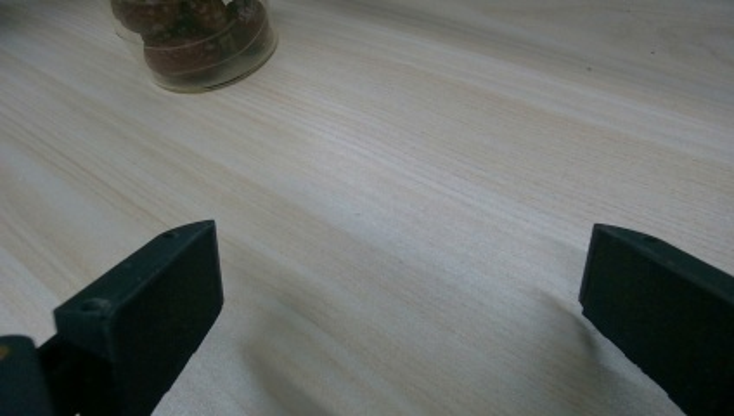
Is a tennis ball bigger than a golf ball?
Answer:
Yes, it's bigger
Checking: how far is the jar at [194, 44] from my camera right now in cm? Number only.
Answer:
14.9
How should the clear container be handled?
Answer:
Grip gently and keep upright
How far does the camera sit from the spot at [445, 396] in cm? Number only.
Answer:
9.2
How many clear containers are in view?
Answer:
There is one clear container.
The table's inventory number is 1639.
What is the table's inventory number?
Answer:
1639
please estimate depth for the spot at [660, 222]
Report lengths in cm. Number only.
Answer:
11.2
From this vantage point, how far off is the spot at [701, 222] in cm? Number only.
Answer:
11.1
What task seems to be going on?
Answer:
The gripper is open above a table, perhaps about to pick something up.
